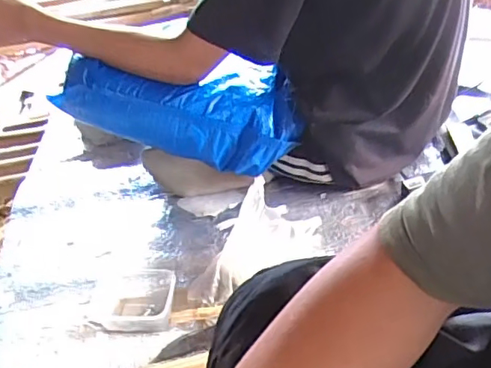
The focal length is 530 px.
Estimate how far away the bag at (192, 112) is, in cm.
84.5
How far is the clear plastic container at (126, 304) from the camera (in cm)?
73.5
